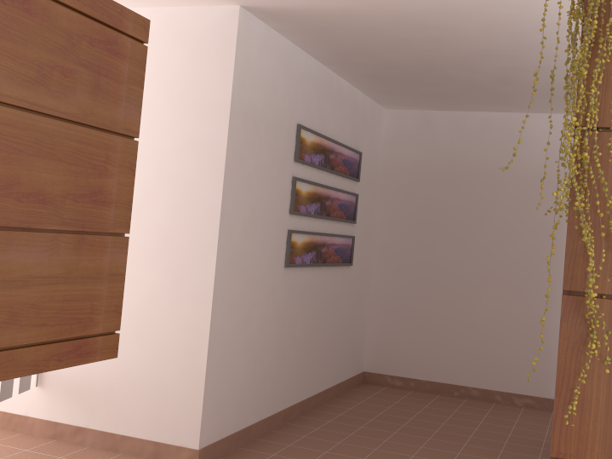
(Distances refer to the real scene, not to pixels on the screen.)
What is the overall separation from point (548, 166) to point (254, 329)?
3160 mm

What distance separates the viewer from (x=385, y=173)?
6865mm

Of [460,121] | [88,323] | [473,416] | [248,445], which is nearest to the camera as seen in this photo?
[88,323]

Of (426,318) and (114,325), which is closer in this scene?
(114,325)

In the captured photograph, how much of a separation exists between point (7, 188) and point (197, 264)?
2.03 meters

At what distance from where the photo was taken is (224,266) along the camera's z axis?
4.18m

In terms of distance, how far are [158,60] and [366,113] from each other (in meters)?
2.47

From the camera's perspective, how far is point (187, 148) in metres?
4.18

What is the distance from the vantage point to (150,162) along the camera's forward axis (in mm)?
4263

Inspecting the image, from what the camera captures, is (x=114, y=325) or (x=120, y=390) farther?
(x=120, y=390)

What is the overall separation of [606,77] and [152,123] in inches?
116

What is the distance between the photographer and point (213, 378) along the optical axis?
4.17 meters

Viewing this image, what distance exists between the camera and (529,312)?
6.36 m

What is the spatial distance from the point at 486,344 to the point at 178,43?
379cm

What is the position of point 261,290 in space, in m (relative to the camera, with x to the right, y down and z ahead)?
(-0.27, 0.38, 4.67)

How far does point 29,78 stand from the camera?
2.18m

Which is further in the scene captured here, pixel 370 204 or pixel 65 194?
pixel 370 204

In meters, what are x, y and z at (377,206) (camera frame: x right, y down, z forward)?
(0.65, -0.21, 6.87)

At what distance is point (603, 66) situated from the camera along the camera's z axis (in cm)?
174

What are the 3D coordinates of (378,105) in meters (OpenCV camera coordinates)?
(0.64, -1.10, 6.65)

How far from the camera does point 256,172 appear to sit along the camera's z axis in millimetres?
4462

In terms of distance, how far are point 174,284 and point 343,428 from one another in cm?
173

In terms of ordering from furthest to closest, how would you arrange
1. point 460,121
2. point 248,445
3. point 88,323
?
point 460,121, point 248,445, point 88,323
